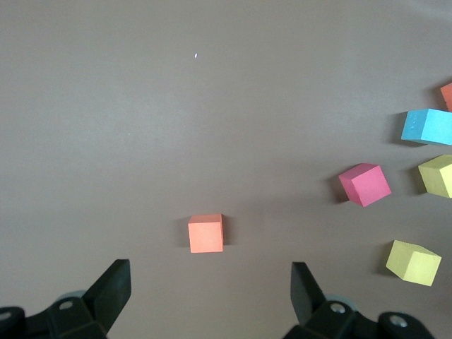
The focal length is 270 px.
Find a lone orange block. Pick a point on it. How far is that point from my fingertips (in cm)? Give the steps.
Where the fingertips would meet: pixel (211, 276), depth ≈ 16.4 cm
Lone orange block: pixel (205, 234), depth ≈ 52.6 cm
Forward = object depth - fingertip depth = 52.6 - 16.4 = 36.2 cm
Right of the fingertips ≈ -3.3 cm
Down from the fingertips ≈ 5.6 cm
Straight-line distance = √(forward² + right² + down²) = √(36.2² + (-3.3)² + 5.6²) = 36.8 cm
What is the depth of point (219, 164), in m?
0.57
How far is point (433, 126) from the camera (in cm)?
50.5
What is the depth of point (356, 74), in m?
0.55
